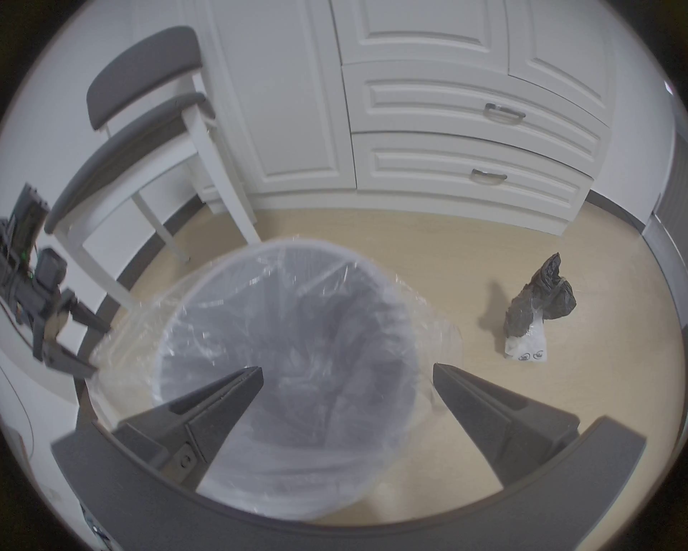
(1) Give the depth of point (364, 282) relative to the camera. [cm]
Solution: ~16.4 centimetres.
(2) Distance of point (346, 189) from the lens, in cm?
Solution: ~59.1 centimetres.
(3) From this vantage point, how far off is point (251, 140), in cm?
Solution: ~49.7 centimetres.
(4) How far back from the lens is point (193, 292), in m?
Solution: ~0.157 metres.
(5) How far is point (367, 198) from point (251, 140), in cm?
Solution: ~44.7 centimetres.
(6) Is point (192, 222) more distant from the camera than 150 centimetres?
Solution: No.
